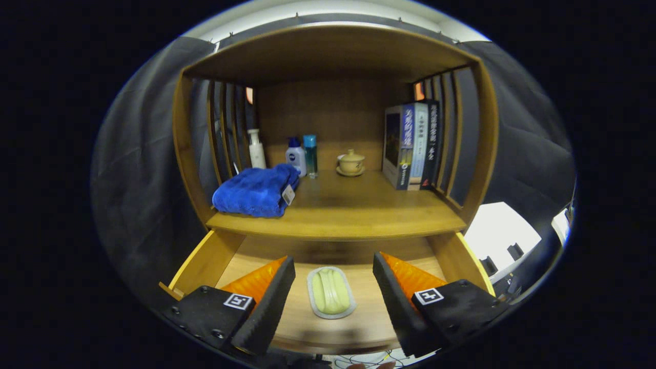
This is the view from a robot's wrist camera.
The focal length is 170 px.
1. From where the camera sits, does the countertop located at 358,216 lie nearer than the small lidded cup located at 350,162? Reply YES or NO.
YES
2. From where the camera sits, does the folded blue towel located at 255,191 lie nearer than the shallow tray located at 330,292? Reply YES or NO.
NO
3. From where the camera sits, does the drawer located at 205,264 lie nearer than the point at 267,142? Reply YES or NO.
YES
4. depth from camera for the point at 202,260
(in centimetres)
23.1 cm from the camera.
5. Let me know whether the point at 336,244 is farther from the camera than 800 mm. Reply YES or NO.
NO
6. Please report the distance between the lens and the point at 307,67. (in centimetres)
Its depth is about 33.4 cm.
